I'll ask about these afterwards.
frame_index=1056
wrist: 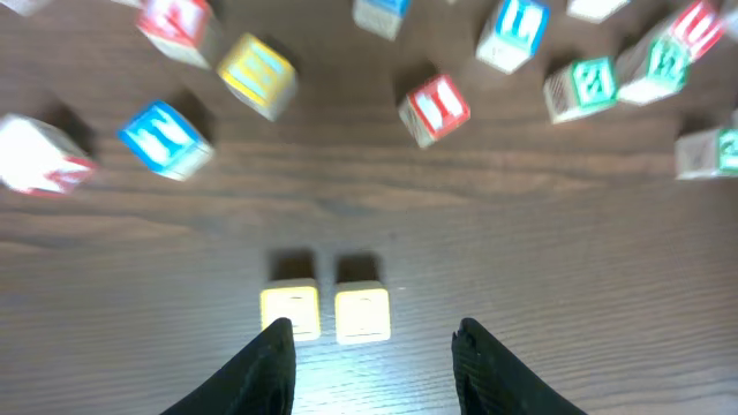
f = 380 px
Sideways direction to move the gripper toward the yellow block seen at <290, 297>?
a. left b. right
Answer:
a
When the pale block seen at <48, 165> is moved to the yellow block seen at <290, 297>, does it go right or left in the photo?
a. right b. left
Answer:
a
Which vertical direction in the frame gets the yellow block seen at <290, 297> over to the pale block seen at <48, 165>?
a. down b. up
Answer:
b
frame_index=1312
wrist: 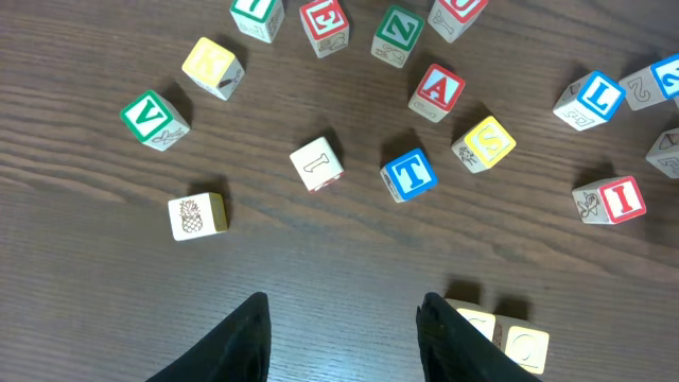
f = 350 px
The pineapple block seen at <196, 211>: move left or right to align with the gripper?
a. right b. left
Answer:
a
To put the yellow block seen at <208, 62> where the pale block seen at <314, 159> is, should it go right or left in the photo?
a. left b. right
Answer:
b
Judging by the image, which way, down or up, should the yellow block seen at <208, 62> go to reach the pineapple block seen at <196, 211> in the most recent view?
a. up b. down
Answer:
b
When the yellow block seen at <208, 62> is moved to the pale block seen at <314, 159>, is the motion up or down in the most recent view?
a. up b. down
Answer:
b
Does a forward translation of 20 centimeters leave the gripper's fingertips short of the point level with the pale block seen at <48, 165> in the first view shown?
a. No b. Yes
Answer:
a
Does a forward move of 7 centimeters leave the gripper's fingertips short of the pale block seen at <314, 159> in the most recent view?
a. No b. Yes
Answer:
b
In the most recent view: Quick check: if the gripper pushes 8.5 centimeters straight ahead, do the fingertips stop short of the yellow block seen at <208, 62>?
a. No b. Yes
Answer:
b
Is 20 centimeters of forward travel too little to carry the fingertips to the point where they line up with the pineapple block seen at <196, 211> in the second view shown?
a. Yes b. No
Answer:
b
